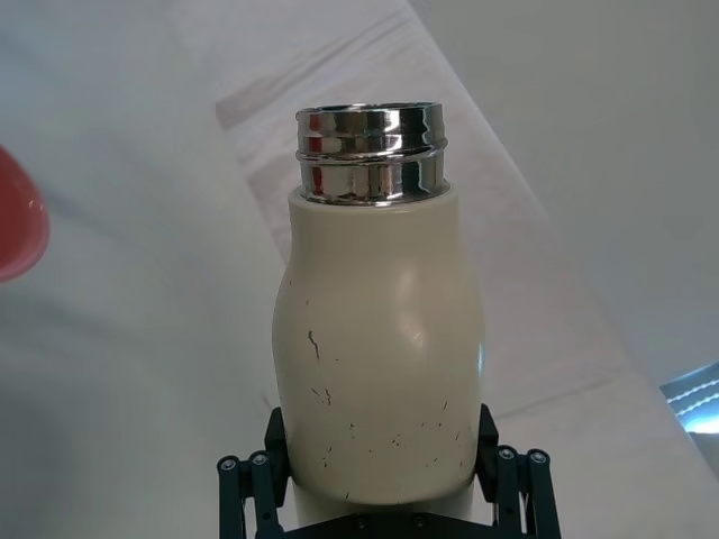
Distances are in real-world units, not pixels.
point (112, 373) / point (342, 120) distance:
21.3cm
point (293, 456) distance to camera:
14.9cm
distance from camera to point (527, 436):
49.9cm
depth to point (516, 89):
61.4cm
